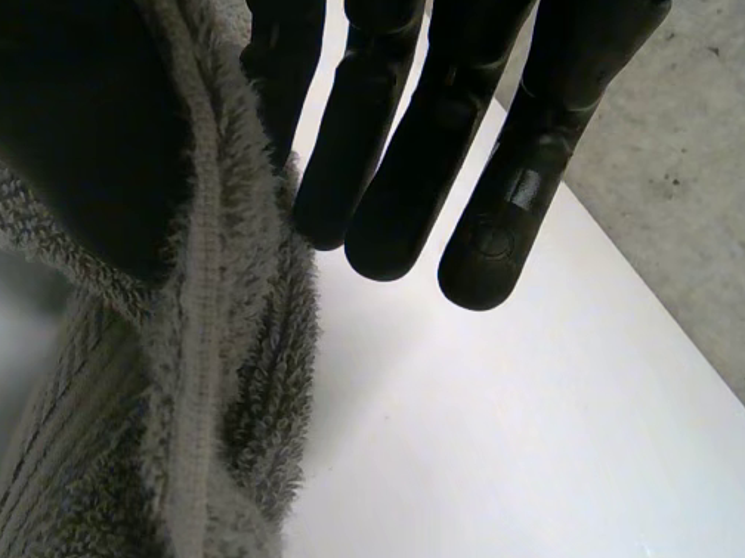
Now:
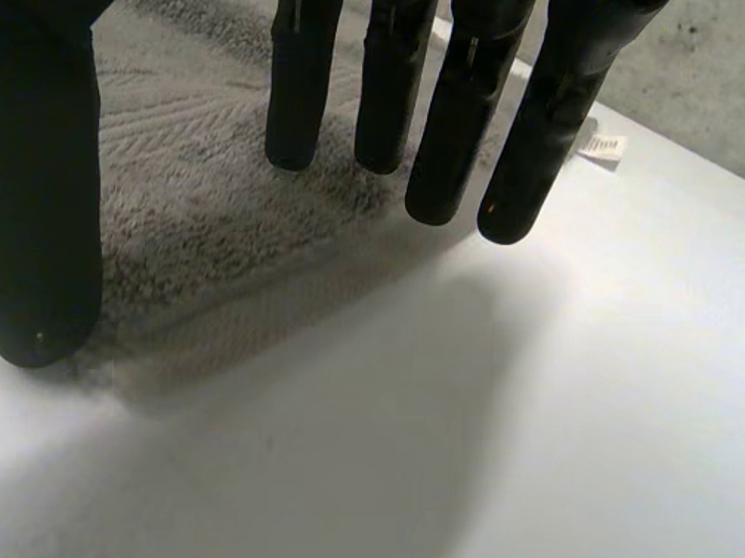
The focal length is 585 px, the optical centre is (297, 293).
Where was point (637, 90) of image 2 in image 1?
[618, 211]
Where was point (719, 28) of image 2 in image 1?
[694, 188]
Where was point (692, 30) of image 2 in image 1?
[675, 182]
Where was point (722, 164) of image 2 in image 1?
[657, 295]
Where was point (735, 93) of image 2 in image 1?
[687, 245]
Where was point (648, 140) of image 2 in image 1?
[610, 258]
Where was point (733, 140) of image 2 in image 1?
[673, 280]
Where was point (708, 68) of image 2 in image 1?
[676, 217]
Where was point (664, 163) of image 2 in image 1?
[614, 283]
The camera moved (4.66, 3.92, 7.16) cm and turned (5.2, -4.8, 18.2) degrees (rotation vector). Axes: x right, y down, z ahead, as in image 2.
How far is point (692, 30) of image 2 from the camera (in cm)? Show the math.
Match in image 1: (675, 182)
Lens distortion: small
Without the rotation = (675, 182) rotated by (-5.2, 4.8, -18.2) degrees = (690, 107)
Parallax in y = 107 - 30 = 77 px
Pixels from centre = 107 - 293 = -186 px
Depth = (focal length · move down - pixels from centre · move ahead) / parallax = (585 · 3.92 - (-186) · 7.16) / 77 = (2293.2 - (-1331.76)) / 77 = 3624.96 / 77 = 47.1 cm
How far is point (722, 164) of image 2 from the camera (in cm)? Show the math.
Match in image 1: (657, 295)
Lens distortion: small
Without the rotation = (657, 295) rotated by (-5.2, 4.8, -18.2) degrees = (716, 222)
Parallax in y = 222 - 164 = 58 px
Pixels from centre = 222 - 293 = -71 px
Depth = (focal length · move down - pixels from centre · move ahead) / parallax = (585 · 3.92 - (-71) · 7.16) / 58 = (2293.2 - (-508.36)) / 58 = 2801.56 / 58 = 48.3 cm
